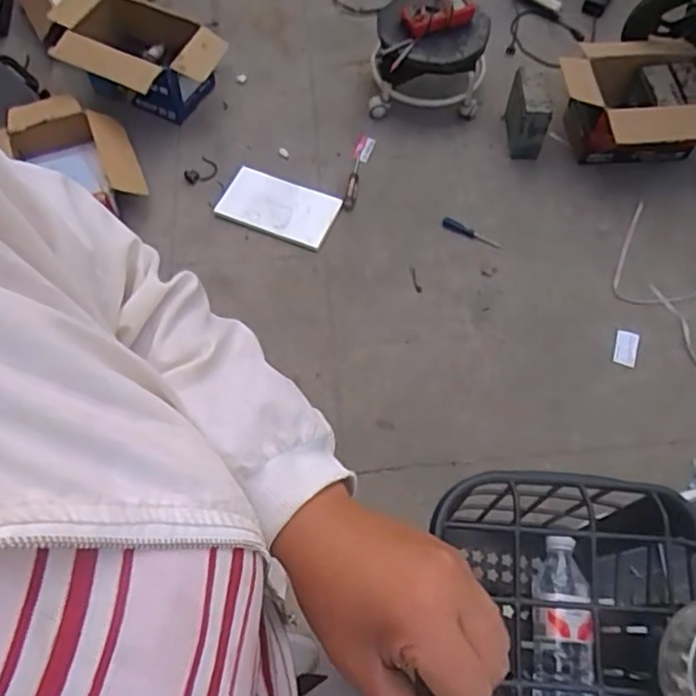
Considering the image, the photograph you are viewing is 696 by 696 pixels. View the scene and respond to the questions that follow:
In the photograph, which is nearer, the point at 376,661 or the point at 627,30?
the point at 376,661

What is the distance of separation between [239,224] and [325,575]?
1516mm

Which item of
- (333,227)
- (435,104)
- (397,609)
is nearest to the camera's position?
(397,609)

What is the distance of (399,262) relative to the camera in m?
1.664

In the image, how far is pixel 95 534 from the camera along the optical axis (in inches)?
8.23

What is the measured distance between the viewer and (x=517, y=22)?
2154 millimetres

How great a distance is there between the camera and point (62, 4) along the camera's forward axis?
2.024m

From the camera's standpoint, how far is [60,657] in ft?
0.635

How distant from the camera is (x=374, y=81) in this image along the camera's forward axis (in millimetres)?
1930

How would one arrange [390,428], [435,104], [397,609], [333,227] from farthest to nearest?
[435,104] > [333,227] > [390,428] > [397,609]

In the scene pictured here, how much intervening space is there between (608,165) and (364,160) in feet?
2.385

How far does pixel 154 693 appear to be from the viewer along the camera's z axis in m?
0.213

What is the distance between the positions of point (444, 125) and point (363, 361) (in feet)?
2.578

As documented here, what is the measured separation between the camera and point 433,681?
0.891 feet

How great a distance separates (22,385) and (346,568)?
0.163m

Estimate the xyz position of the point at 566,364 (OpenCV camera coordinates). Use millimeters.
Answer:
(534, 40, 1562)

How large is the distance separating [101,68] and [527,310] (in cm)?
132.1

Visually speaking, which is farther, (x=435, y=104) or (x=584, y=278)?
(x=435, y=104)

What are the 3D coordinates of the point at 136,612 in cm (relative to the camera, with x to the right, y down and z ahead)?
(-7.1, 8.9, 21.5)

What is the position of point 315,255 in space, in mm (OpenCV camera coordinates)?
(-83, -241, 1669)

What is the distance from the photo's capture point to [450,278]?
5.417ft

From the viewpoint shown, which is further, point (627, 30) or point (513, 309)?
point (627, 30)

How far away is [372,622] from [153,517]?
113 millimetres
